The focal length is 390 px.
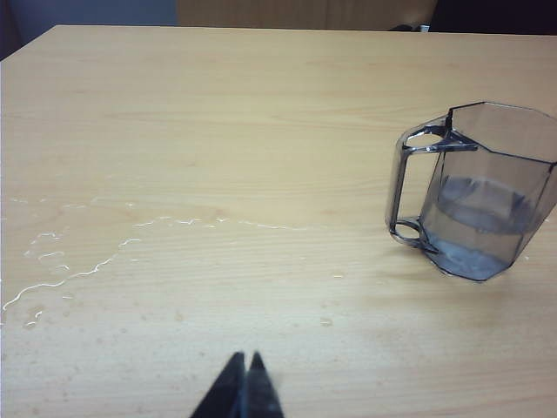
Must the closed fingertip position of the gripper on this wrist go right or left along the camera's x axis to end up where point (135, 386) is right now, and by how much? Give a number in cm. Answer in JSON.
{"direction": "left", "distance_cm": 7.0}

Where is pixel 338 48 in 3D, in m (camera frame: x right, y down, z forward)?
(0.093, -0.282, 0.692)

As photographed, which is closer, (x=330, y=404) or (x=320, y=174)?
(x=330, y=404)

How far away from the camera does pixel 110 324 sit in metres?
0.240

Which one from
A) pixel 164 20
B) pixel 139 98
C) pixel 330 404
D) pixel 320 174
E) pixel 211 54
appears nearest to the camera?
pixel 330 404

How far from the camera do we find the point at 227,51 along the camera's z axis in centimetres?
65.8

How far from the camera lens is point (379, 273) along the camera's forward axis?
27.8 centimetres

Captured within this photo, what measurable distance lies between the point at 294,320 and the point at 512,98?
0.477 m

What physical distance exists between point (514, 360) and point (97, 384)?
0.233m

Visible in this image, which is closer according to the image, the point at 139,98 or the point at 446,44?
the point at 139,98

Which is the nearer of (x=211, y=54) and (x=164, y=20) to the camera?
(x=211, y=54)

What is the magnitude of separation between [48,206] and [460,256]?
319 mm

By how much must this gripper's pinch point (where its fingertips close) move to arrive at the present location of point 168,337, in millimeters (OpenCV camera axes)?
(-60, 37, 139)

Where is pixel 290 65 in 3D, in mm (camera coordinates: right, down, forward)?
(7, -224, 614)

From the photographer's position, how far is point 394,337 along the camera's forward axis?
0.238 metres

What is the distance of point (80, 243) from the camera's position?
29.3cm

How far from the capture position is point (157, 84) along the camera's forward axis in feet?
1.758

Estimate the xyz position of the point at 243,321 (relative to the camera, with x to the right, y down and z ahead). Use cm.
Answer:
(-2.6, 6.9, 24.4)

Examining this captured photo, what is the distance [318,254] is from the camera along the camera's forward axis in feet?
0.954

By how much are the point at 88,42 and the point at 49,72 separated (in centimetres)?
14.6

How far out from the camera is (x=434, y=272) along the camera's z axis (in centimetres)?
28.2

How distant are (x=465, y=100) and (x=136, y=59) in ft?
1.591

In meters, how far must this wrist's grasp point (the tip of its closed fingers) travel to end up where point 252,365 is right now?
0.136

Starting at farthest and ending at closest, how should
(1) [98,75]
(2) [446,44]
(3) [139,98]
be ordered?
(2) [446,44] → (1) [98,75] → (3) [139,98]

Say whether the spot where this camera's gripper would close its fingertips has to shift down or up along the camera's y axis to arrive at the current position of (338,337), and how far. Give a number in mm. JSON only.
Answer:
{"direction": "down", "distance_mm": 38}

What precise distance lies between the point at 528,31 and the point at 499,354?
4.479 feet

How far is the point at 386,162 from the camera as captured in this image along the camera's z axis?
0.398 m
